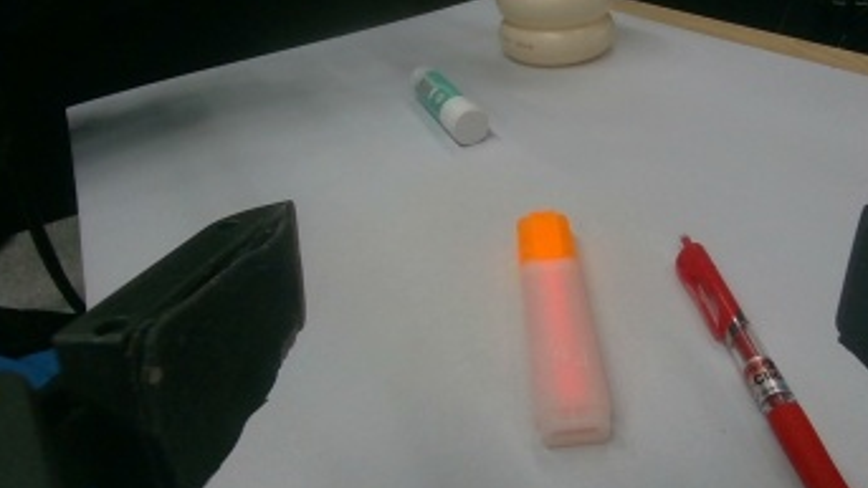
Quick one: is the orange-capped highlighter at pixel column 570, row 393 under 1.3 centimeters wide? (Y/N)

N

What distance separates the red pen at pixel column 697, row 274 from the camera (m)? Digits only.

0.24

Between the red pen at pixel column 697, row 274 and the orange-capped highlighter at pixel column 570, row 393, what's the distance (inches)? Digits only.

3

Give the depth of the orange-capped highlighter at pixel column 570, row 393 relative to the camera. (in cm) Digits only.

19

